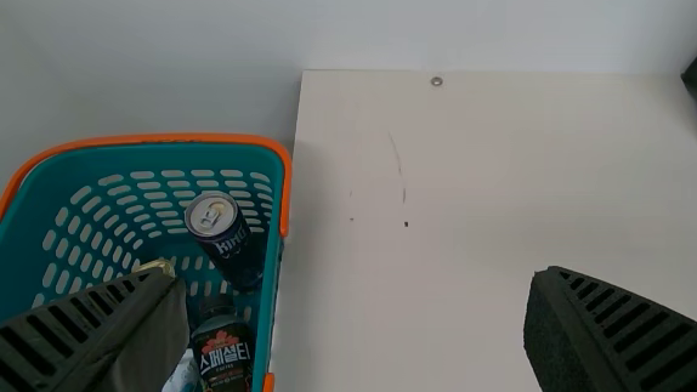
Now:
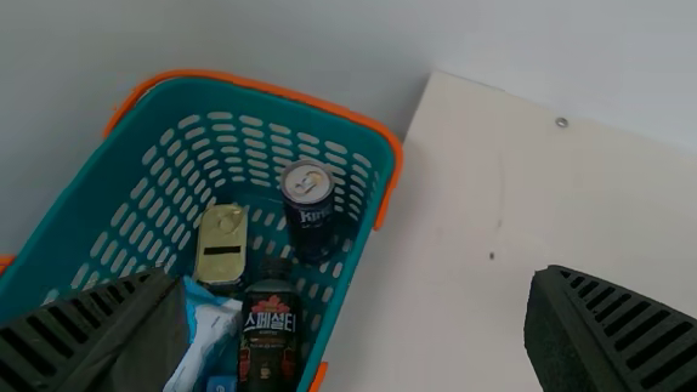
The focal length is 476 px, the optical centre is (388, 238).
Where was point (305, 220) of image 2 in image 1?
[223, 250]
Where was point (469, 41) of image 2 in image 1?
[324, 34]
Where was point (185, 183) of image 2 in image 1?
[99, 255]
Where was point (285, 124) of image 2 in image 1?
[176, 167]
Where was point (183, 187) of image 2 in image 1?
[99, 259]
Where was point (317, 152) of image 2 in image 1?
[216, 183]
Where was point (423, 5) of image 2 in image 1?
[268, 14]
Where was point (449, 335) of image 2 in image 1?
[388, 309]
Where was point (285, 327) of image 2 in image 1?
[239, 356]
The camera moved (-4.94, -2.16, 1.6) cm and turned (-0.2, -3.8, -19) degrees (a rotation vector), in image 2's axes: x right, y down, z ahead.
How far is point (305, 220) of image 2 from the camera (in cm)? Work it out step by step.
Same point in image 1: (223, 250)
Lens distortion: small
With the camera's turn undone = (223, 250) rotated by (0.2, 3.8, 19) degrees = (262, 200)
Parallax in x = 262 - 305 = -43 px
Pixels from centre = 262 - 388 = -126 px
Depth = (focal length · move right - pixels from centre · move ahead) / parallax = (476 · (-4.94) - (-126) · 1.6) / (-43) = (-2351.44 - (-201.6)) / (-43) = -2149.84 / (-43) = 50.0 cm
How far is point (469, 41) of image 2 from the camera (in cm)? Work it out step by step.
Same point in image 1: (324, 34)
Lens distortion: small
With the camera's turn undone = (324, 34) rotated by (0.2, 3.8, 19) degrees = (425, 28)
Parallax in x = 425 - 469 = -44 px
Pixels from centre = 425 - 388 = 37 px
Depth = (focal length · move right - pixels from centre · move ahead) / parallax = (476 · (-4.94) - 37 · 1.6) / (-44) = (-2351.44 - 59.2) / (-44) = -2410.64 / (-44) = 54.8 cm
